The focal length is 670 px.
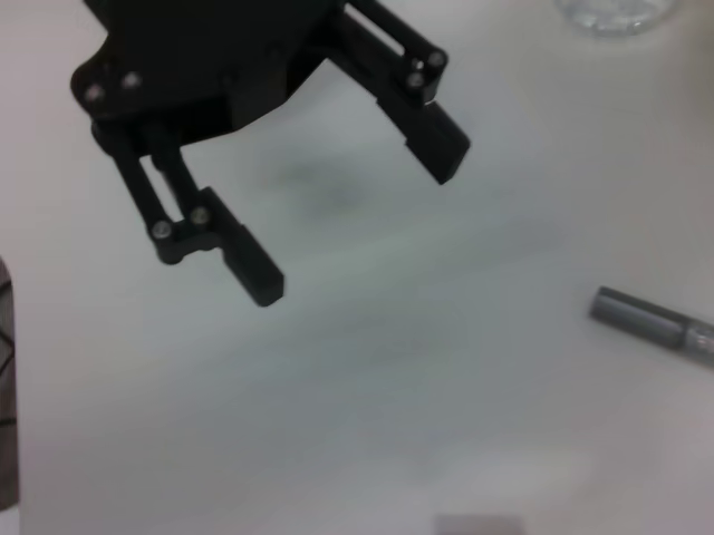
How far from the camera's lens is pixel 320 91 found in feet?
1.096

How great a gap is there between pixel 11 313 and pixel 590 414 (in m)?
0.259

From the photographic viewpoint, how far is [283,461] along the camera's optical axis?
0.267 m

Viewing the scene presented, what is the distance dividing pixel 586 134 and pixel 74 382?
0.816 ft

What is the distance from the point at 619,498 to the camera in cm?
24.0

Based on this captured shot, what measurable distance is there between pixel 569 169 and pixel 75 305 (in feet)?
0.753

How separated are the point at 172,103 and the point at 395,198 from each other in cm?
15.5

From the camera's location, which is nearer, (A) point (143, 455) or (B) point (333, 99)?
(A) point (143, 455)

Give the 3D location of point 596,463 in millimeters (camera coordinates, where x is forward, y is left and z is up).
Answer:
(246, -84, -70)

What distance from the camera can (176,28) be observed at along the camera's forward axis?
159 millimetres

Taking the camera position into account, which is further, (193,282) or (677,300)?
(193,282)

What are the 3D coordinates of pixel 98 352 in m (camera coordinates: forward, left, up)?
(0.301, 0.117, -0.037)

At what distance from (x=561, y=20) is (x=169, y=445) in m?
0.261

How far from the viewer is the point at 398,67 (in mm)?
192

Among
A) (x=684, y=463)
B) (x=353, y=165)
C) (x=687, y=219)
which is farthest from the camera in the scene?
(x=353, y=165)

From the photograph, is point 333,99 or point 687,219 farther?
point 333,99

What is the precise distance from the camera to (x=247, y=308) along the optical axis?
0.970ft

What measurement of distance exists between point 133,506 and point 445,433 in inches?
5.02

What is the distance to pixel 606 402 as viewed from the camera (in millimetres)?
253

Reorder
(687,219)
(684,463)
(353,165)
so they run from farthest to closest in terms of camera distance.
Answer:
(353,165), (687,219), (684,463)

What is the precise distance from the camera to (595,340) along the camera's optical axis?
0.263 metres

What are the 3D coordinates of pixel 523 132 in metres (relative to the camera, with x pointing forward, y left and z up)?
(0.304, -0.071, 0.062)

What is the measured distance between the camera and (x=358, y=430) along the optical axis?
0.872 feet
